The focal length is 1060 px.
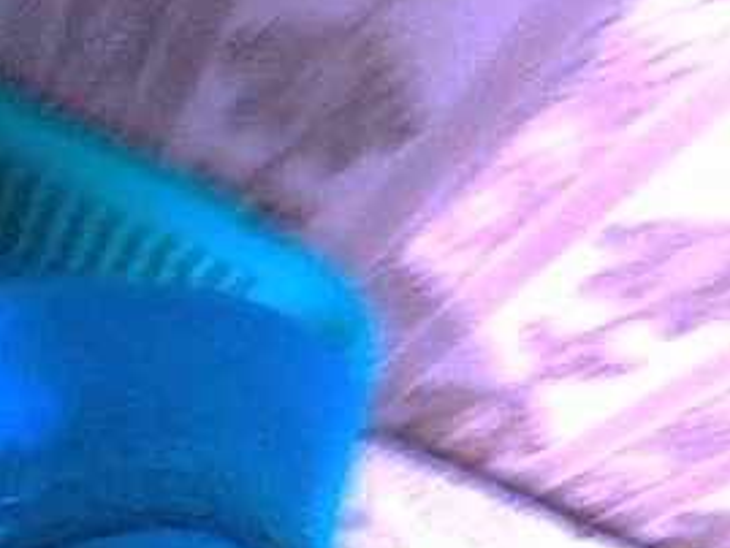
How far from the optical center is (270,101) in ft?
1.162

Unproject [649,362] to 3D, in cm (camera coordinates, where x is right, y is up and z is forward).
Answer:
(10.8, -3.4, 42.2)

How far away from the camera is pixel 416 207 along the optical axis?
14.97 inches

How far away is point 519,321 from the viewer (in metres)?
0.419

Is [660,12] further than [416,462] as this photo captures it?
No

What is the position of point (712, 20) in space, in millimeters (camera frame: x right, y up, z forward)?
(92, 67, 300)

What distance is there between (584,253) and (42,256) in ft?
0.640

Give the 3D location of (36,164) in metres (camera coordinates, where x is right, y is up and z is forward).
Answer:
(-0.114, 0.038, 0.357)

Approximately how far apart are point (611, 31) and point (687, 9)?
0.020m

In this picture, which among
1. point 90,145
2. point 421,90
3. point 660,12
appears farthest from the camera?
point 90,145

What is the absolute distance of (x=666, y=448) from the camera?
0.467 m

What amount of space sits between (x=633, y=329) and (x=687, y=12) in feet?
0.472

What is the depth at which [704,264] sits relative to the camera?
0.374m

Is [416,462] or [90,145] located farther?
[416,462]

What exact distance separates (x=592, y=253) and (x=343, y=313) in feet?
0.292

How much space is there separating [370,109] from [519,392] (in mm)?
162

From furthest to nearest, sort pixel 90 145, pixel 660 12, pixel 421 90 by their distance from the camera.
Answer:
pixel 90 145 → pixel 421 90 → pixel 660 12

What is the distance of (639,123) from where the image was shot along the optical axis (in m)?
0.333

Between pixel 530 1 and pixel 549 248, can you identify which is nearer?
pixel 530 1

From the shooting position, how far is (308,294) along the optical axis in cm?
37.8

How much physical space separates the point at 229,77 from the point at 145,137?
48 mm

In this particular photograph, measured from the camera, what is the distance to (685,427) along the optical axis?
452mm

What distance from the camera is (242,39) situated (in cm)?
33.5
